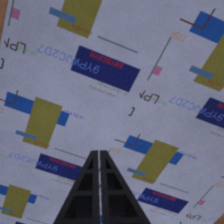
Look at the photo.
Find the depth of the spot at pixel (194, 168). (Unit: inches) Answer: 8.1
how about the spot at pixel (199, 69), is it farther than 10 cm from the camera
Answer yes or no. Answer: Yes
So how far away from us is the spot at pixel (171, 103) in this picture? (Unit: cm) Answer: 17.8
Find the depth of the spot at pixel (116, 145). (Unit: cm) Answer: 19.6
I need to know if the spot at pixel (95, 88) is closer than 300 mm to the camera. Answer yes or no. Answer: Yes
